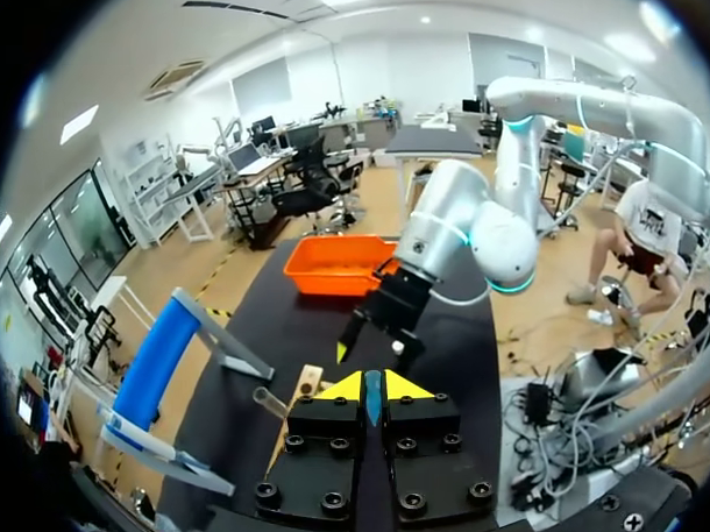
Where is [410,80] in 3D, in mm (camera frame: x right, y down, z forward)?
(972, -3588, 3692)

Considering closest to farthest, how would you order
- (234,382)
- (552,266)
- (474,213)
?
(474,213) → (234,382) → (552,266)

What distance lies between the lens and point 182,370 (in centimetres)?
139.7

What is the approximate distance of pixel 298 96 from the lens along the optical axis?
429.5cm

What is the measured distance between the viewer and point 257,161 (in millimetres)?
2191

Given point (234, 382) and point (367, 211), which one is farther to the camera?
point (367, 211)

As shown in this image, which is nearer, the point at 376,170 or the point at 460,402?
the point at 460,402

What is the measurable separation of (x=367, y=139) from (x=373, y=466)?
396.9cm

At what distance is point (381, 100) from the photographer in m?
3.22

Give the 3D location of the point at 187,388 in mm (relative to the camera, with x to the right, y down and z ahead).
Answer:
(-1187, 818, 1279)

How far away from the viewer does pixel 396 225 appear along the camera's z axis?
2.29 metres

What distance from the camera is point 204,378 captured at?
0.50 m

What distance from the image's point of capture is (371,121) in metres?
3.31

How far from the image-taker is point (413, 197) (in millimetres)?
2387

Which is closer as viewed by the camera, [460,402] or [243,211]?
[460,402]

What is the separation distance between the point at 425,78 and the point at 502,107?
466.9cm

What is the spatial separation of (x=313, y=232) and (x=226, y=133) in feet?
6.47

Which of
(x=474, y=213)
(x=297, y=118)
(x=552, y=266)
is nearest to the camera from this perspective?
(x=474, y=213)

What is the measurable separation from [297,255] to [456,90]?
4.93 metres

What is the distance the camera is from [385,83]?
3835 millimetres

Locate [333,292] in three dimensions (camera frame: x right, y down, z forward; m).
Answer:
(-0.056, 0.070, 0.642)

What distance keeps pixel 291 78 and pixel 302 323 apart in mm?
5530

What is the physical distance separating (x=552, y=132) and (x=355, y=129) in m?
3.11
